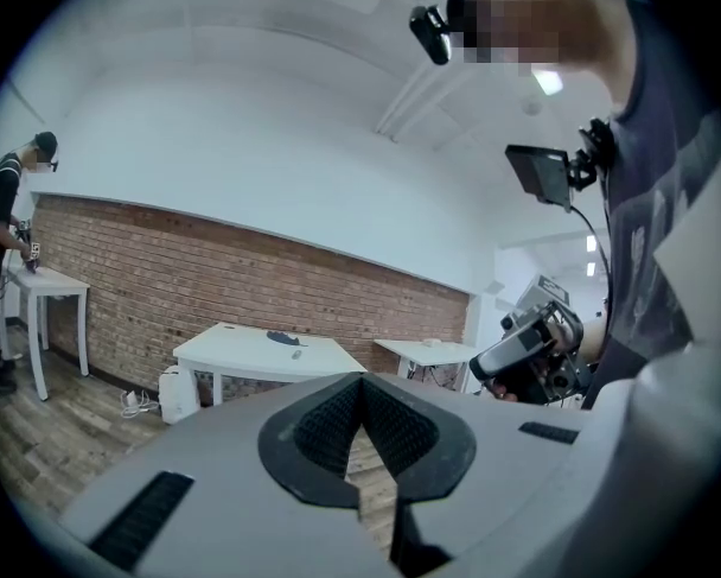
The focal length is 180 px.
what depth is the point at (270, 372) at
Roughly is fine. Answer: 586 millimeters
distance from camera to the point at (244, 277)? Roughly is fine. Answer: 1093 millimeters
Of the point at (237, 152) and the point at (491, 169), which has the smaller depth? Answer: The point at (237, 152)
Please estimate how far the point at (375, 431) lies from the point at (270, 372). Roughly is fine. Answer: 640 millimeters
